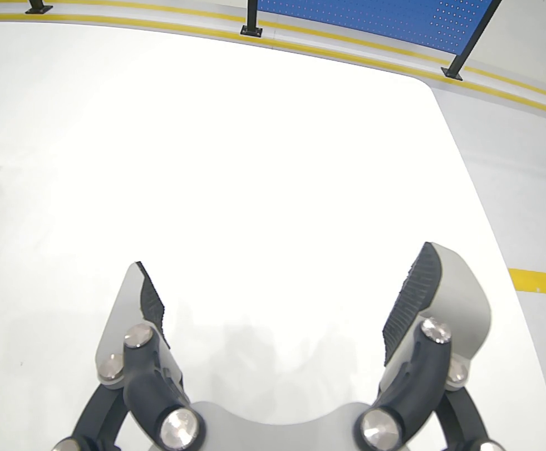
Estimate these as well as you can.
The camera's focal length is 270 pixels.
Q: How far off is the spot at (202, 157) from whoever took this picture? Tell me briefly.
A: The depth of the spot at (202, 157) is 11.0 inches.
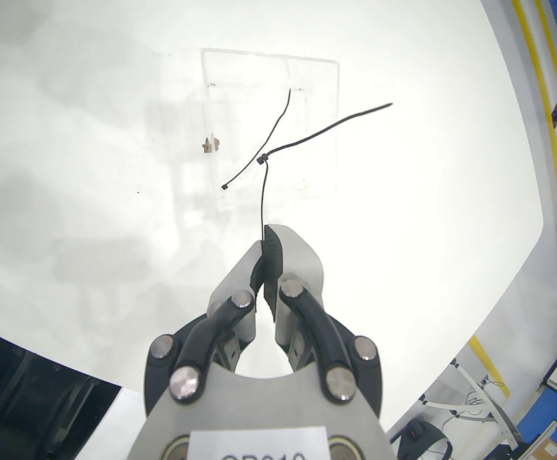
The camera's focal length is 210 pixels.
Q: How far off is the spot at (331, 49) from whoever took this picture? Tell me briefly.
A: The depth of the spot at (331, 49) is 7.3 inches.
